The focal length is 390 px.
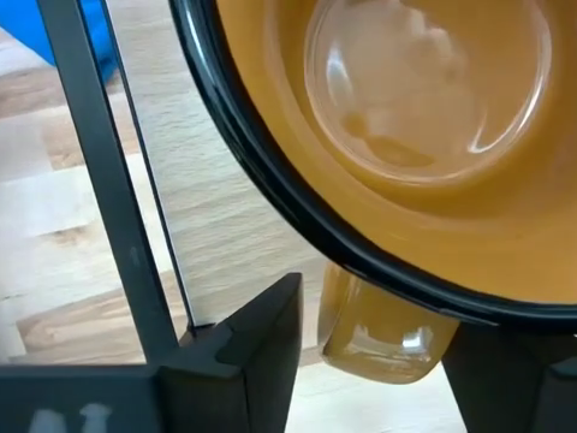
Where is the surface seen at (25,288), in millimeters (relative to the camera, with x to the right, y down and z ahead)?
(-196, 54, 310)

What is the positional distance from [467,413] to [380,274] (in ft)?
0.14

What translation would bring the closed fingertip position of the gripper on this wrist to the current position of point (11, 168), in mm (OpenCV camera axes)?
(-214, -53, 183)

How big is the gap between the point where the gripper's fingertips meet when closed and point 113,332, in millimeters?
262

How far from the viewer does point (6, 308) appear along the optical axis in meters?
0.32

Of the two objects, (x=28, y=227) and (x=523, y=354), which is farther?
(x=28, y=227)

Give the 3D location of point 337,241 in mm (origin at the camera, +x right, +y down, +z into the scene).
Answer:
(8, 4, 62)

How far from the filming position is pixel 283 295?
3.47 inches

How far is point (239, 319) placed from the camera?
0.250ft

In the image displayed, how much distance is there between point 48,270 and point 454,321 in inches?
12.18

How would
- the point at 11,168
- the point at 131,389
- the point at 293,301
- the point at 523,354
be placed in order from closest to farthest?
the point at 131,389
the point at 523,354
the point at 293,301
the point at 11,168

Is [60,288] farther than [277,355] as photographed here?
Yes

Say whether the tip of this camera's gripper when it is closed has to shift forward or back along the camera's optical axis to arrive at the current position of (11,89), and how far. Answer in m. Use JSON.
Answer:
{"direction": "forward", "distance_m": 0.173}

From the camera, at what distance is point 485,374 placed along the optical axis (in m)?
0.07

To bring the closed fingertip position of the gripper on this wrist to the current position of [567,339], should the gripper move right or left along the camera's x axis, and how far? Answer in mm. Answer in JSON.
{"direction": "right", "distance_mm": 26}

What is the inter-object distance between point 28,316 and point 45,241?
6.5cm

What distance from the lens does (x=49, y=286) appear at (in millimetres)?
308

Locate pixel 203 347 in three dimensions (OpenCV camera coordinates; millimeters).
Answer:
(-14, 22, 66)

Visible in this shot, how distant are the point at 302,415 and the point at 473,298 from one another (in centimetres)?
31.1

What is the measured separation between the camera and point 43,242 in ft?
0.98

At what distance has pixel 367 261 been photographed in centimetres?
6.3

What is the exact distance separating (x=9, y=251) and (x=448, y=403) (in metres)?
0.37

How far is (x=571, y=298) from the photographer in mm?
64

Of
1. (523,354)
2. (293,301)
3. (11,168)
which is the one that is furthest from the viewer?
(11,168)

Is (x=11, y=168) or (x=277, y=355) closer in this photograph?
(x=277, y=355)

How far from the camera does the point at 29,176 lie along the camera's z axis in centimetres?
29.0

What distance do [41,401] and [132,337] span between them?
29.5cm
